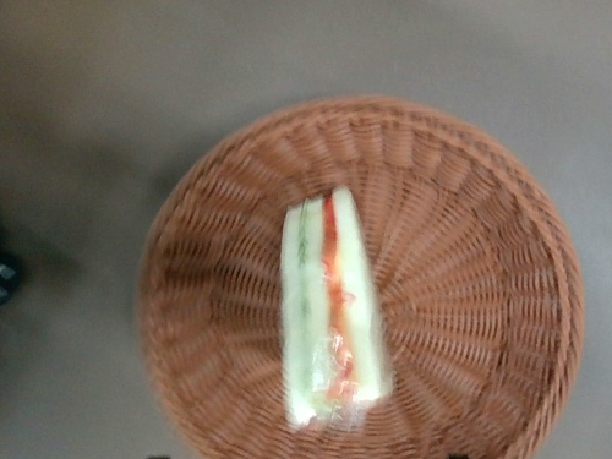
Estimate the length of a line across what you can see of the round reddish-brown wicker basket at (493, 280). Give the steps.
True span ≈ 28.3 cm
Edge pixels: (161, 398), (561, 222)
Apparent span = √((561 - 161)² + (398 - 222)²) = 437 px
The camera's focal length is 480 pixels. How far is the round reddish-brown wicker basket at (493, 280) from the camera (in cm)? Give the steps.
Depth = focal length · true span / apparent span = 480 · 28.3 / 437 = 31.1 cm
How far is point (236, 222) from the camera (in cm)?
32.8
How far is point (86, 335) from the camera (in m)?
0.364
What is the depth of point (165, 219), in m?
0.297
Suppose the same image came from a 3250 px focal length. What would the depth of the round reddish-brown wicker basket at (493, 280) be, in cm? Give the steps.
Depth = focal length · true span / apparent span = 3250 · 28.3 / 437 = 210.5 cm
